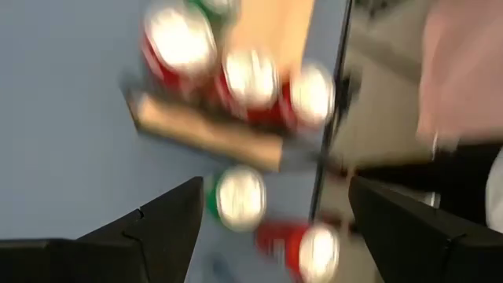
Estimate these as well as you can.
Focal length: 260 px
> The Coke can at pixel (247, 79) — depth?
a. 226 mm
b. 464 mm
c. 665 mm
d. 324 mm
a
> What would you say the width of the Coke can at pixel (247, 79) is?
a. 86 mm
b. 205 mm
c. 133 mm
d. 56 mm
d
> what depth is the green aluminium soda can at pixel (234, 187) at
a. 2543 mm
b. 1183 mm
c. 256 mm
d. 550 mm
c
